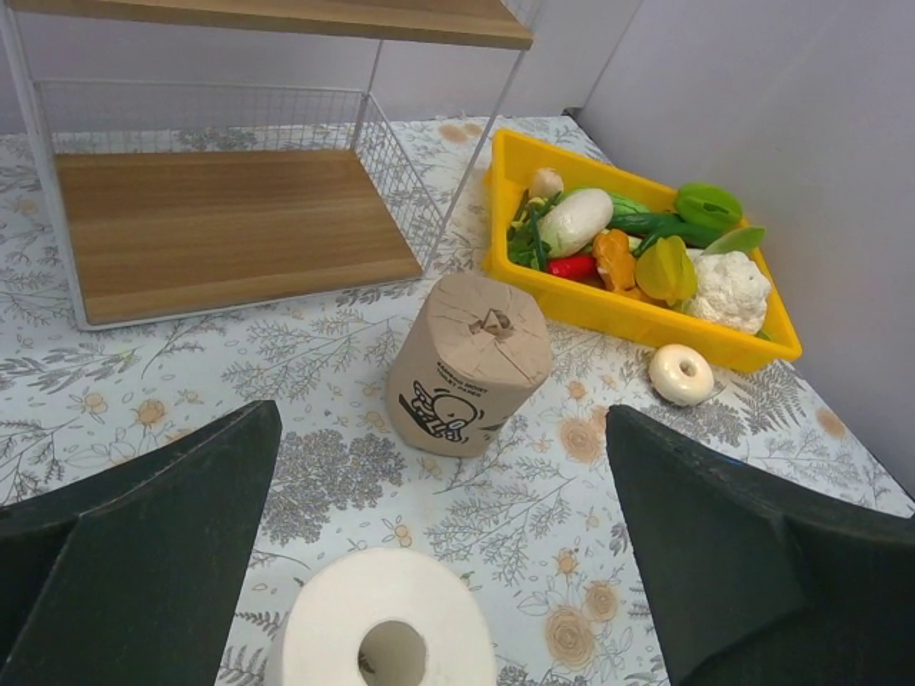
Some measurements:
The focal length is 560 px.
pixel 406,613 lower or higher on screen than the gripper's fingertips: Lower.
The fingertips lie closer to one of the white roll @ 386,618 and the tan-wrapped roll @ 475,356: the white roll.
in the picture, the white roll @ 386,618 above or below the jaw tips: Below.
